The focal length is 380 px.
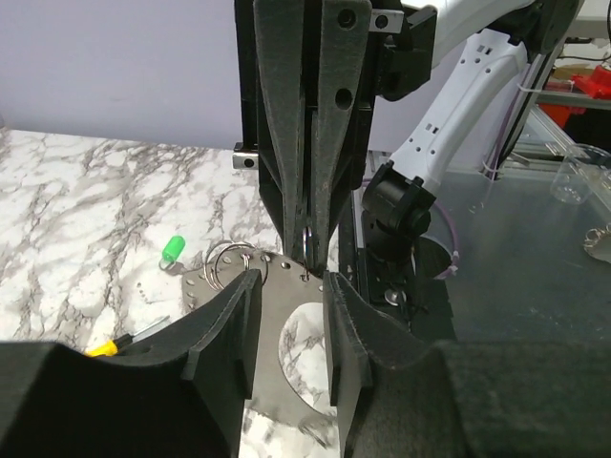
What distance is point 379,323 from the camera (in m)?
0.090

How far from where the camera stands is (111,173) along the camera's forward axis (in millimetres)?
685

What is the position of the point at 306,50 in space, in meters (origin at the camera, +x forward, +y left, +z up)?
(0.167, 0.001, 0.082)

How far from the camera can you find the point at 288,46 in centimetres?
16.2

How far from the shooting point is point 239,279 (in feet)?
0.430

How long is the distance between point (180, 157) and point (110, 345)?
16.91 inches

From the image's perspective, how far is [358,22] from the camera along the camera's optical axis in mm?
159

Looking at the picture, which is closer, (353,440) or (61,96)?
(353,440)

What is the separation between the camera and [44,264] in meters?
0.515

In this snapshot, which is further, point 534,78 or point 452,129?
point 534,78

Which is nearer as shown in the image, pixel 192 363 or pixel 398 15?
pixel 192 363

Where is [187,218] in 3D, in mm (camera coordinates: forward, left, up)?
(613, 199, 26)

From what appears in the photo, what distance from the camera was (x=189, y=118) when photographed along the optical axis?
2.520ft

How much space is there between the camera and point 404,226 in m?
0.486

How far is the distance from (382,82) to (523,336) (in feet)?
1.322

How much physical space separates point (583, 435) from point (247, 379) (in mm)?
108

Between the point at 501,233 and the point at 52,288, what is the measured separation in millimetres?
698

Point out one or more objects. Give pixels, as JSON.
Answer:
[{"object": "keyring", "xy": [245, 260]}]
